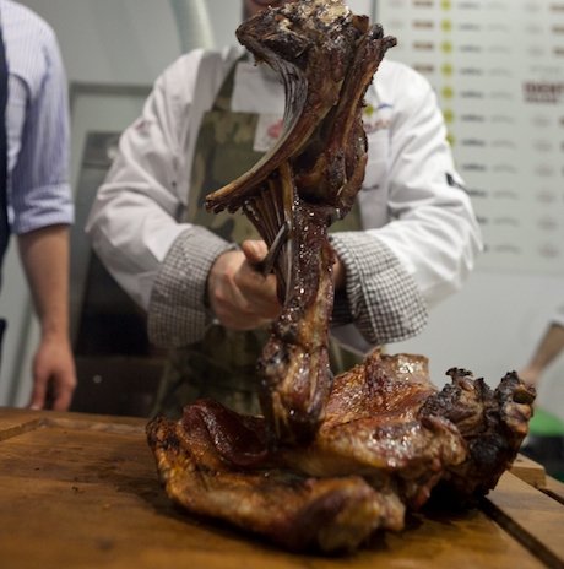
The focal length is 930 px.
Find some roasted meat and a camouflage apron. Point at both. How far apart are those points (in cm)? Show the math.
Roasted meat: pixel (346, 455), depth ≈ 87.9 cm
Camouflage apron: pixel (222, 345), depth ≈ 136.9 cm
Gap across the image ≈ 16.5 cm
Depth gap = 136.9 - 87.9 = 49.0 cm
Distance = √(gap across the image² + depth gap²) = √(16.5² + 49.0²) = 51.7 cm
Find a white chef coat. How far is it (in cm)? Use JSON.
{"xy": [385, 191], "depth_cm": 142.1}
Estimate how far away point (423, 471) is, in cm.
89.0
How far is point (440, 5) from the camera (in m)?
1.863
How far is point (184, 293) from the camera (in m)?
1.240
